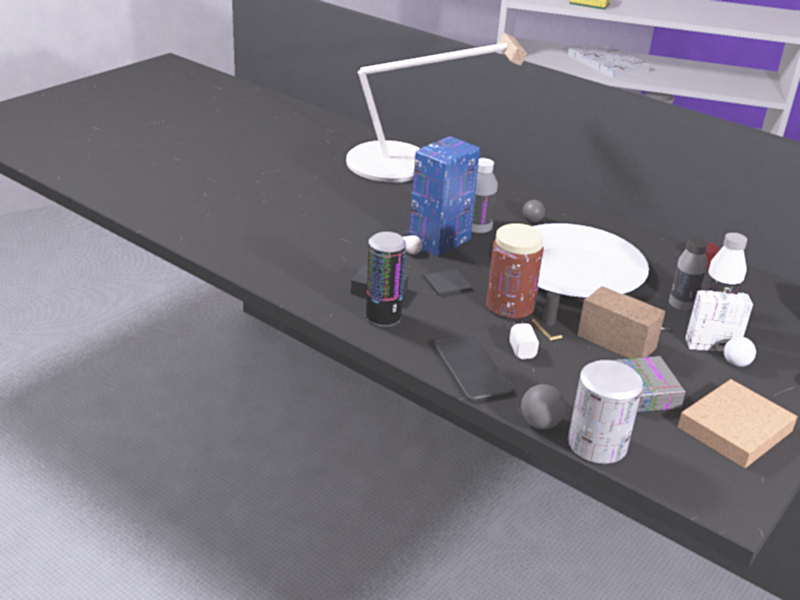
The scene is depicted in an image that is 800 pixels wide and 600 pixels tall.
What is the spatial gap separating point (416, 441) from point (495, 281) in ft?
3.823

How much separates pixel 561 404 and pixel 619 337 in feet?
0.697

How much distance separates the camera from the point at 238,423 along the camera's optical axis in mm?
2559

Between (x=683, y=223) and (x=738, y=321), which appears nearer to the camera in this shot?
(x=738, y=321)

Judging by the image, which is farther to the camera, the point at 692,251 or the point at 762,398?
the point at 692,251

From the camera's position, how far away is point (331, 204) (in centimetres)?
175.2

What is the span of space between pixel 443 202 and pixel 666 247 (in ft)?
1.365

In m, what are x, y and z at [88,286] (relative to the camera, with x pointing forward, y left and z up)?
(3.071, 0.980, 0.042)

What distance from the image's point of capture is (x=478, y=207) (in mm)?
1668

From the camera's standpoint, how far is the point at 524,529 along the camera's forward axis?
7.539 ft

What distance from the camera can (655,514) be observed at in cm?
116.9

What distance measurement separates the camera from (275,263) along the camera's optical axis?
1569 millimetres

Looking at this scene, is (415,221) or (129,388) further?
(129,388)

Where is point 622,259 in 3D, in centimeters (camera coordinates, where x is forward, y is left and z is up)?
(162.2, -37.0, 6.7)

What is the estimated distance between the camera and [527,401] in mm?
1237

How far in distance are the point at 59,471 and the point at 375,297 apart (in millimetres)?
1318

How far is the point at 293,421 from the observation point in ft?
8.460
